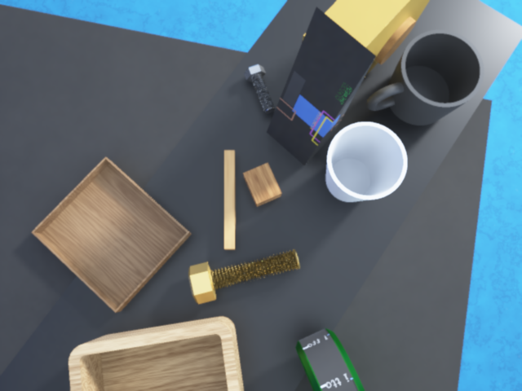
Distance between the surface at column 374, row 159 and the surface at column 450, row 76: 125 mm
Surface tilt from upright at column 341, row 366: 65°
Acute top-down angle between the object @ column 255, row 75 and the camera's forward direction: 25°
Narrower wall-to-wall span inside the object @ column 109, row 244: 96 mm
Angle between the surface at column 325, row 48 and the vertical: 14°
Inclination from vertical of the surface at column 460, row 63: 4°
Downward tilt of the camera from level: 80°
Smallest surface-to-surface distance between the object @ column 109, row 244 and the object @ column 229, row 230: 33 mm
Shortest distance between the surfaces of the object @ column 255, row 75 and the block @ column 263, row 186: 55 mm
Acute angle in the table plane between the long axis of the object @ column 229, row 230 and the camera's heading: 5°
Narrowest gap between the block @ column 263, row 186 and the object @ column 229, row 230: 9 mm
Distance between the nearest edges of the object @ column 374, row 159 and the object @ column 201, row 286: 66 mm
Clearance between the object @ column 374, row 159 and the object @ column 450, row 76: 36 mm
